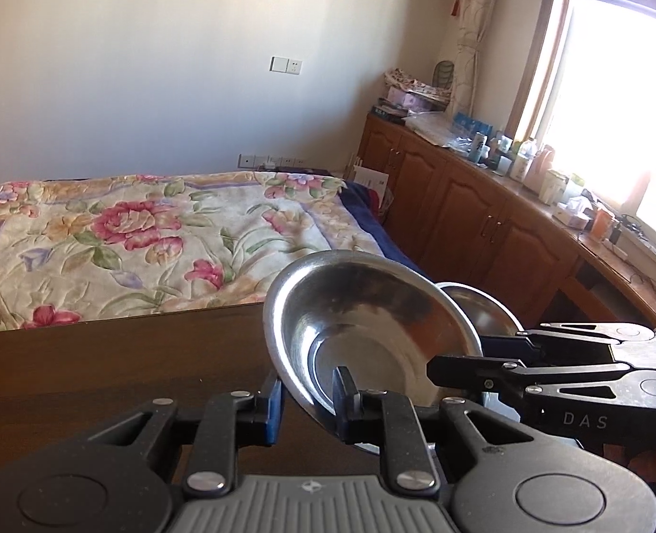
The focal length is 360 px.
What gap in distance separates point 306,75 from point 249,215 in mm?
1214

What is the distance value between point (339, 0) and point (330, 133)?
0.868m

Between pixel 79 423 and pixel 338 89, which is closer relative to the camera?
pixel 79 423

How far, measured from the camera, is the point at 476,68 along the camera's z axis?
5.615 ft

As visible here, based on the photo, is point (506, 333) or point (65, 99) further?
point (65, 99)

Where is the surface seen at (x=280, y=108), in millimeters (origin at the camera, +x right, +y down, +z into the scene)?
(-267, -918, 1900)

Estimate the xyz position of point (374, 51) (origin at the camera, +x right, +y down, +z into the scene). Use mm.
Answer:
(295, -1329, 1885)

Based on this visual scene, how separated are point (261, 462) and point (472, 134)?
1892 mm

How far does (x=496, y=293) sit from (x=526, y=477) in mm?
1484

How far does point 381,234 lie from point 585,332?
1055 millimetres

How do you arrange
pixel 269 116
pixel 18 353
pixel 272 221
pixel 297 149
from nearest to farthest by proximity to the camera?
pixel 18 353
pixel 272 221
pixel 269 116
pixel 297 149

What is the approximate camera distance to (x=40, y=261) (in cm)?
66.3

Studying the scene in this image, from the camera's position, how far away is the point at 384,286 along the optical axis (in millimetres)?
231

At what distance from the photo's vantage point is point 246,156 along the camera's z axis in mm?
1988

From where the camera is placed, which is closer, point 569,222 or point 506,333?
point 506,333

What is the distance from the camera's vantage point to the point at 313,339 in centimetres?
20.4

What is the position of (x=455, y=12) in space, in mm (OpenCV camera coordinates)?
(838, -1674, 1763)

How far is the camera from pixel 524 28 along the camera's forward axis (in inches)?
55.03

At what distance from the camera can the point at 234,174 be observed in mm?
1289

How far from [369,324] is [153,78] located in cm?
187.8

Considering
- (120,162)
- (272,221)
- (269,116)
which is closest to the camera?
(272,221)

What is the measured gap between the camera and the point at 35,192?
89.0 centimetres

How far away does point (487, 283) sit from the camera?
142.1 centimetres
